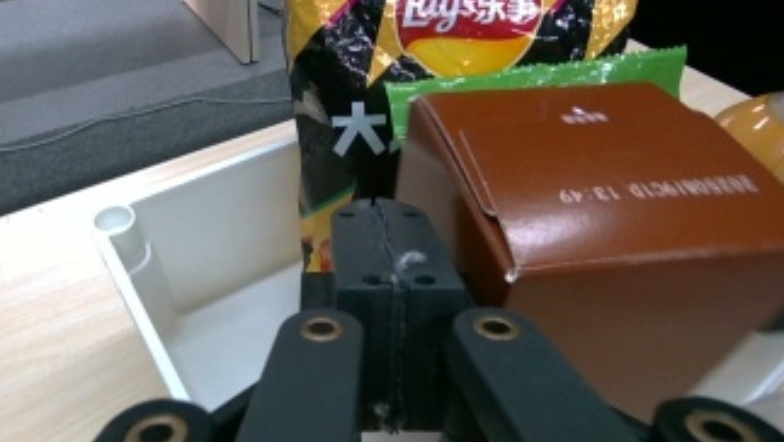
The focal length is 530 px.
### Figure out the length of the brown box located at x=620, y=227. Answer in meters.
0.068 m

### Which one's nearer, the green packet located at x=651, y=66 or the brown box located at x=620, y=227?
The brown box

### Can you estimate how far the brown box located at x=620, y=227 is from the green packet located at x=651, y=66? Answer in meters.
0.150 m

